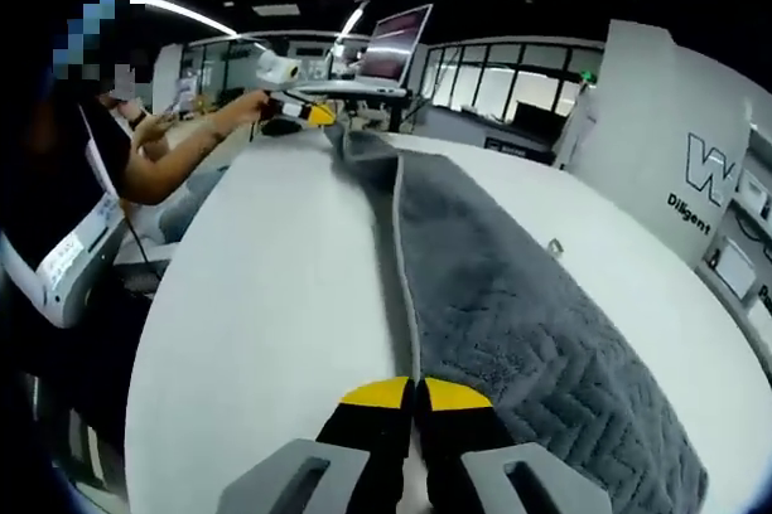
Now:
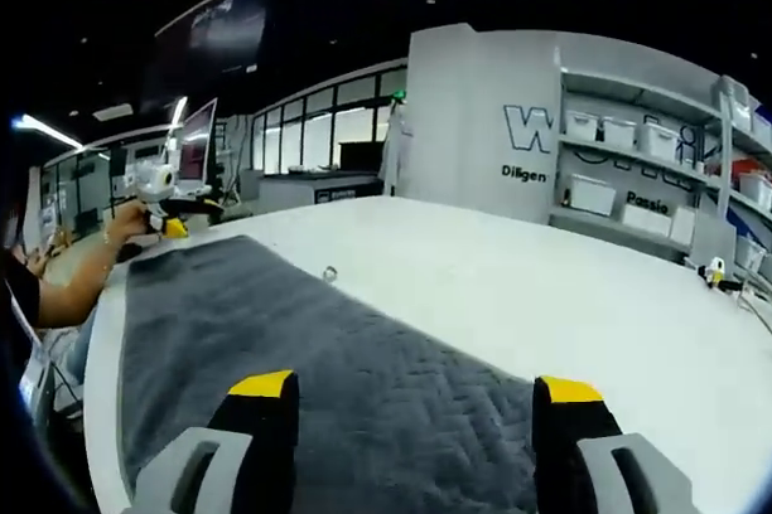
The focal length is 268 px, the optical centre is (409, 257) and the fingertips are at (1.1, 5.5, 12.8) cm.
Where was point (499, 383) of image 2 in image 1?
[687, 449]
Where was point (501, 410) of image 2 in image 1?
[682, 476]
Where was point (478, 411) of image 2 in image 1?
[674, 473]
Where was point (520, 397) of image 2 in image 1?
[693, 472]
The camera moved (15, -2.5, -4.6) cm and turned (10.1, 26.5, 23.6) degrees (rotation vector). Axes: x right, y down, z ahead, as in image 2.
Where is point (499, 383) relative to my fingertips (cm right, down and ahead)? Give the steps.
Same point in image 1: (687, 449)
Lens distortion: too large to triangulate
Depth by eye ≈ 21.0 cm
Right of the camera ≈ 8.0 cm
Down from the camera ≈ 11.2 cm
Offset = (right, down, depth) - fingertips = (8.0, 11.2, 21.0) - (1.1, 5.5, 12.8) = (6.9, 5.7, 8.2) cm
Between the fingers? no
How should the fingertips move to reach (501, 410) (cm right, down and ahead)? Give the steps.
Same point in image 1: (682, 476)
Lens distortion: too large to triangulate
Depth by eye ≈ 17.9 cm
Right of the camera ≈ 7.3 cm
Down from the camera ≈ 12.2 cm
Offset = (right, down, depth) - fingertips = (7.3, 12.2, 17.9) - (1.1, 5.5, 12.8) = (6.2, 6.7, 5.1) cm
Between the fingers? no
